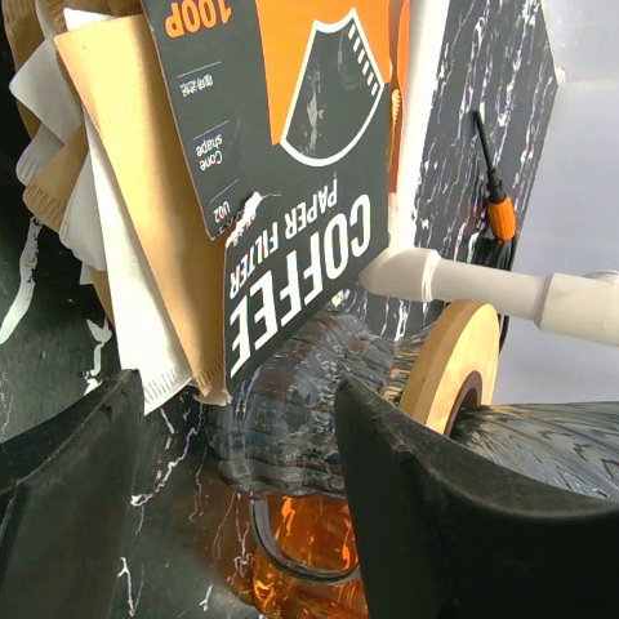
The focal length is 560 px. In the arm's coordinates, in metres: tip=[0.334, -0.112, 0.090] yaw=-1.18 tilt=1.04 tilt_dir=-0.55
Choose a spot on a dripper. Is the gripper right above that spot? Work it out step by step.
Dripper: pixel (574, 445)
Spot straight below the gripper: (138, 349)
Offset right in the picture ≈ 0.100 m
Offset up in the picture ≈ -0.043 m
Picture right, in the arm's axes = (cos(yaw), sin(yaw)) = (cos(-1.18), sin(-1.18)) = (0.381, -0.925)
Picture up, in the arm's axes = (-sin(yaw), cos(yaw)) = (0.925, 0.381)
Move = offset right · picture right + offset up · picture up = 0.100 · (0.381, -0.925) + (-0.043) · (0.925, 0.381) = (-0.002, -0.109) m
New position = tip + move = (0.334, -0.112) + (-0.002, -0.109) = (0.332, -0.221) m
Distance to move = √((-0.002)² + (-0.109)²) = 0.109 m
Lined up (within 0.02 m)? 0.109 ≥ 0.02, so no
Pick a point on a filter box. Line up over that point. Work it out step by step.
Filter box: pixel (289, 169)
Spot straight below the gripper: (138, 349)
Offset right in the picture ≈ 0.057 m
Offset up in the picture ≈ 0.050 m
Picture right, in the arm's axes = (cos(yaw), sin(yaw)) = (cos(-1.18), sin(-1.18)) = (0.381, -0.925)
Picture up, in the arm's axes = (-sin(yaw), cos(yaw)) = (0.925, 0.381)
Move = offset right · picture right + offset up · picture up = 0.057 · (0.381, -0.925) + 0.050 · (0.925, 0.381) = (0.068, -0.034) m
New position = tip + move = (0.334, -0.112) + (0.068, -0.034) = (0.402, -0.146) m
Distance to move = √(0.068² + (-0.034)²) = 0.076 m
Lined up before the move (within 0.02 m)? 0.076 ≥ 0.02, so no
